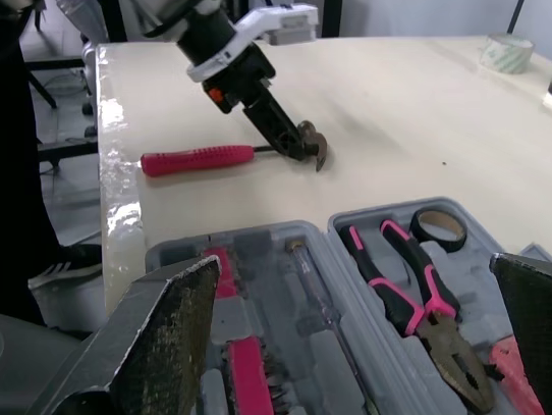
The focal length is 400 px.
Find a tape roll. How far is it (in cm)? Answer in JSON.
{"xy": [506, 54], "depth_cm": 65.8}
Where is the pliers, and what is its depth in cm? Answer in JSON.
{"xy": [430, 320], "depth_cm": 24.9}
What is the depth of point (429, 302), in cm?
25.2
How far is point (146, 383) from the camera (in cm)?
6.3
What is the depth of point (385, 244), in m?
0.305
